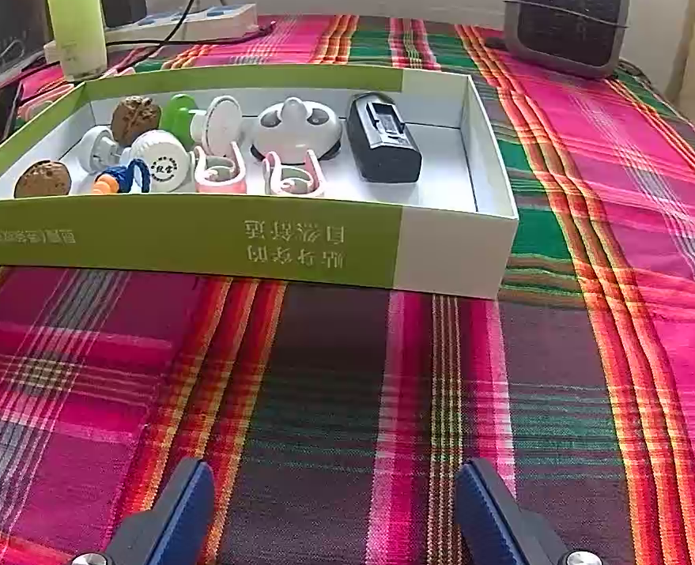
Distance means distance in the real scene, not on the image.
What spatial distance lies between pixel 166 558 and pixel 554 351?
0.436 ft

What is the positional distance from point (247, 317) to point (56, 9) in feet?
1.30

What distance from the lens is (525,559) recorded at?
0.227 ft

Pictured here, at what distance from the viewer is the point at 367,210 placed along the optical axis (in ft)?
0.48

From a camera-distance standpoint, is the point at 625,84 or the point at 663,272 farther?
the point at 625,84

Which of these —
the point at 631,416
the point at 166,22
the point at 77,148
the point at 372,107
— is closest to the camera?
the point at 631,416

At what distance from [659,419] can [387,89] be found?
0.21 m

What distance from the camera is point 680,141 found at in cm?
31.7

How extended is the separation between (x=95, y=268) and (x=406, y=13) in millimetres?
585

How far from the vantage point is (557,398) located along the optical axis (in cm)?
13.8

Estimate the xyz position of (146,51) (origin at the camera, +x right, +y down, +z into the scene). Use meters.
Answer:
(-0.204, -0.247, 0.436)

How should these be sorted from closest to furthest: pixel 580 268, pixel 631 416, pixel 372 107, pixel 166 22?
pixel 631 416 < pixel 580 268 < pixel 372 107 < pixel 166 22

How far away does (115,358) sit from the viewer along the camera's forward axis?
147 mm

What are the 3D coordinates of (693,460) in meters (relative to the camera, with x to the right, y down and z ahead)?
(0.112, 0.052, 0.119)

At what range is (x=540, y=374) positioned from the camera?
14.5cm

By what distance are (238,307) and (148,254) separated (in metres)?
0.04

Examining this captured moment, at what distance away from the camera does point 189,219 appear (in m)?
0.16

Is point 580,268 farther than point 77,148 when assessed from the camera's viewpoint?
No

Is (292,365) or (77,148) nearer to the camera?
(292,365)

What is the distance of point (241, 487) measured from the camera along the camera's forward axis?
116 mm

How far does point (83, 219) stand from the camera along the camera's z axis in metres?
0.16

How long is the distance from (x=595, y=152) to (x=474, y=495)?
0.25m

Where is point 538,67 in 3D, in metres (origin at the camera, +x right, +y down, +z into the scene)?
(0.183, -0.213, 0.414)
